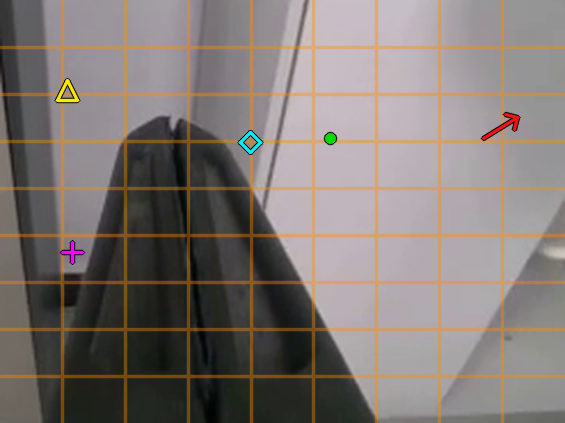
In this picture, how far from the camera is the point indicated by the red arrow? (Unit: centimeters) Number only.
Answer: 65.5
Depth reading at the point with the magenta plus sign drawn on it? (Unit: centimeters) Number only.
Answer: 110.2
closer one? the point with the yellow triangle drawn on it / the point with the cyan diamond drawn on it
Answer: point with the cyan diamond drawn on it
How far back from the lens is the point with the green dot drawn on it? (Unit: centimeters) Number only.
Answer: 63.8
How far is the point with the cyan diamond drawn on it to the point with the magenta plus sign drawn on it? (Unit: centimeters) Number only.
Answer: 54.8
